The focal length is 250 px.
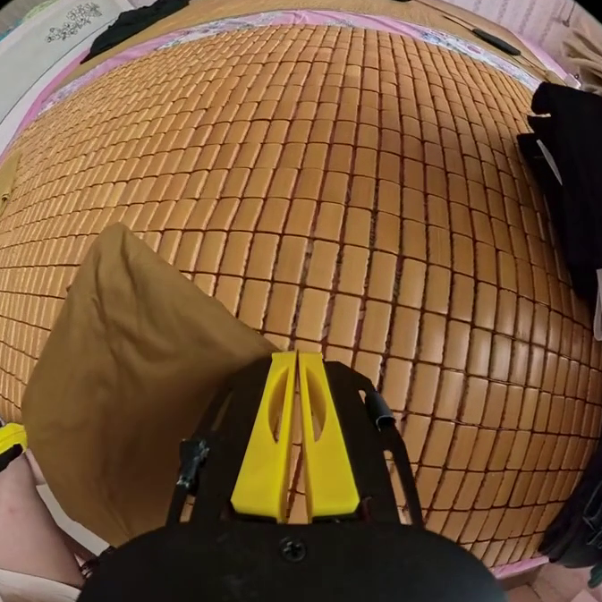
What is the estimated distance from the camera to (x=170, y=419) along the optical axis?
5.90 inches

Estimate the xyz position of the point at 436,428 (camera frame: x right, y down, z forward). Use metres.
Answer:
(0.099, 0.087, 0.149)

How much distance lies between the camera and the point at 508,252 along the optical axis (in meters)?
0.181

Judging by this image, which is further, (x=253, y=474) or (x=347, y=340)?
(x=347, y=340)

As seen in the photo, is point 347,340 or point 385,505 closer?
point 385,505

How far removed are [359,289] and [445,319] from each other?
0.227 feet

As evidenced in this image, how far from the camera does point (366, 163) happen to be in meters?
0.208

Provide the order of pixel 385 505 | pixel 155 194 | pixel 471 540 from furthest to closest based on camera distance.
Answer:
1. pixel 155 194
2. pixel 471 540
3. pixel 385 505

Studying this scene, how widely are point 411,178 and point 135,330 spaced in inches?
10.22

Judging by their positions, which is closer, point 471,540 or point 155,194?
point 471,540

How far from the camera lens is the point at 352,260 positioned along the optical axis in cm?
18.2

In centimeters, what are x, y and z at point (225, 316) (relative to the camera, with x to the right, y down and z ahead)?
(-5.3, 1.0, 17.2)

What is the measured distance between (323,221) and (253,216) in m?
0.056

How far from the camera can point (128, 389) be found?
15.7 cm

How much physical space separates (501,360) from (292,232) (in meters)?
0.192

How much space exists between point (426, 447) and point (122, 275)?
0.867 feet

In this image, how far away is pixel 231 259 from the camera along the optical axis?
190 mm

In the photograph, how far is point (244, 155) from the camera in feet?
0.732

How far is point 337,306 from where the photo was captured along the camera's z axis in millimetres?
175

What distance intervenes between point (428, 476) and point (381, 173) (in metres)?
0.248

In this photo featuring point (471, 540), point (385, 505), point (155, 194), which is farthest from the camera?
point (155, 194)

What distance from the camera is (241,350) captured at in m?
0.160

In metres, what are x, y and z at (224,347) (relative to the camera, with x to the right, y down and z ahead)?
(-0.051, 0.030, 0.160)
